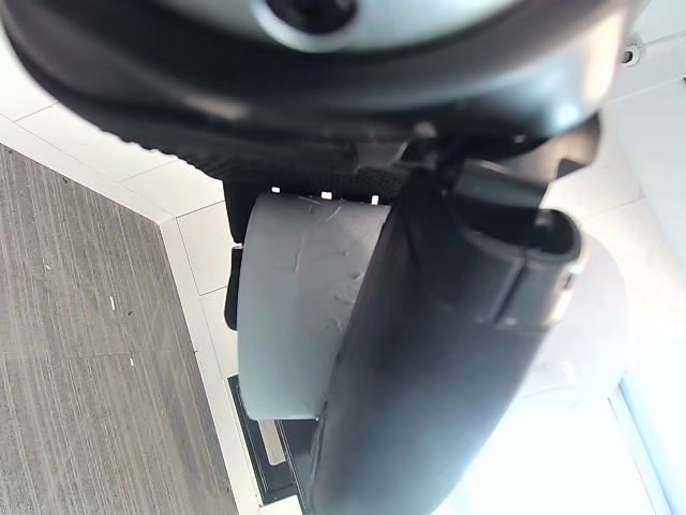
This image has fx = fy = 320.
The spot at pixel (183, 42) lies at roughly 0.041 metres from the camera.
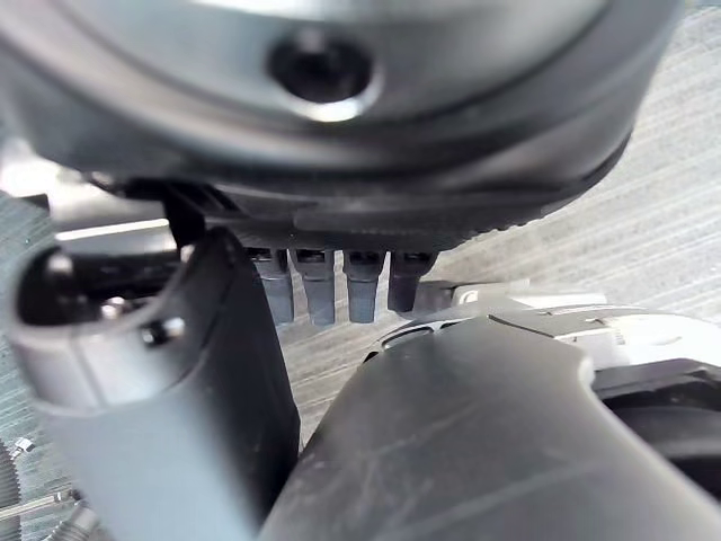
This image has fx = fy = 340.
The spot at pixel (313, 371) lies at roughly 0.774 metres from the camera.
